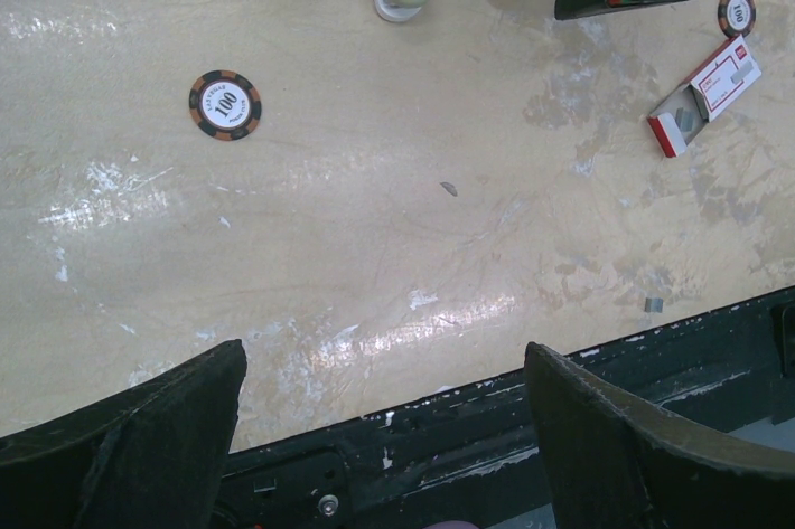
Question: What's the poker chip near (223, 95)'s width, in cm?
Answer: 4.0 cm or so.

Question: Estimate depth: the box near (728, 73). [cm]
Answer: Close to 38.6 cm.

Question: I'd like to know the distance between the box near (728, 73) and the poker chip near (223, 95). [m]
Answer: Close to 0.387 m.

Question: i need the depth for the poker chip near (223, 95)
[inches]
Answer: The depth is 11.0 in.

